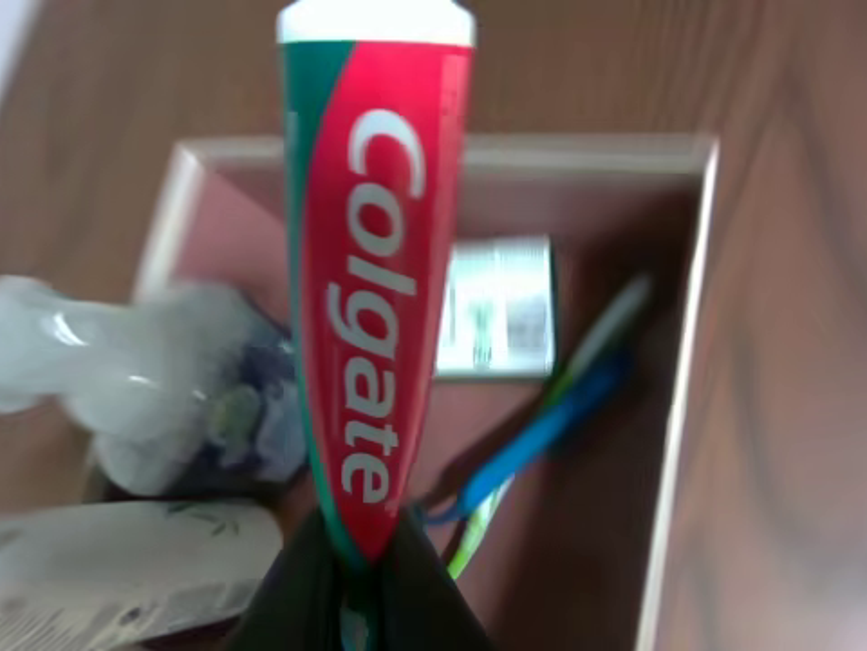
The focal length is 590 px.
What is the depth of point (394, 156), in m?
0.06
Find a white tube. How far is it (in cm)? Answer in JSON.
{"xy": [0, 570], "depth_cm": 13.5}
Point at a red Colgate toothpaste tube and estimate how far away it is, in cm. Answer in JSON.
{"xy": [369, 272], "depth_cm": 6.2}
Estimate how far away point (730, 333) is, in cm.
22.2
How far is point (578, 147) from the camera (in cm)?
26.4
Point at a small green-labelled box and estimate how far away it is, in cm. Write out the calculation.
Location: (497, 310)
Edge pixels: (495, 239), (495, 378)
Apparent size = 378 - 239 = 139 px
Real size ≈ 5.7 cm
Distance from the camera = focal length * real size / apparent size = 590 * 5.7 / 139 = 24.2 cm
